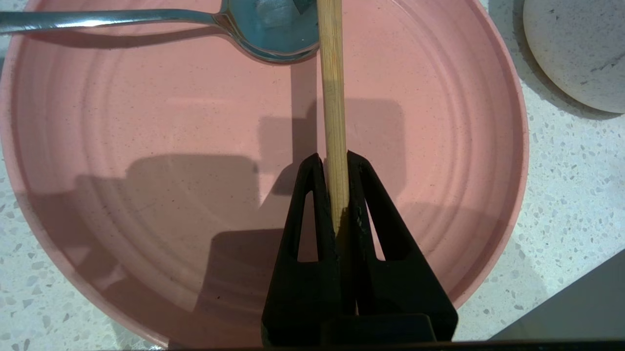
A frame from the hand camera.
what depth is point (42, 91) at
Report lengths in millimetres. roughly 115 mm
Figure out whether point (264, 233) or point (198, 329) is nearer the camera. point (198, 329)
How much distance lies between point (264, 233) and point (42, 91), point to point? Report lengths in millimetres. roughly 96 mm
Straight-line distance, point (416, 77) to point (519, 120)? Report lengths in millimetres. roughly 50 mm
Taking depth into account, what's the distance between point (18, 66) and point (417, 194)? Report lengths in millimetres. roughly 160 mm
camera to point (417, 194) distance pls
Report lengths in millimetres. roughly 144 mm
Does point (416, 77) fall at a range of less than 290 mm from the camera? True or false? true
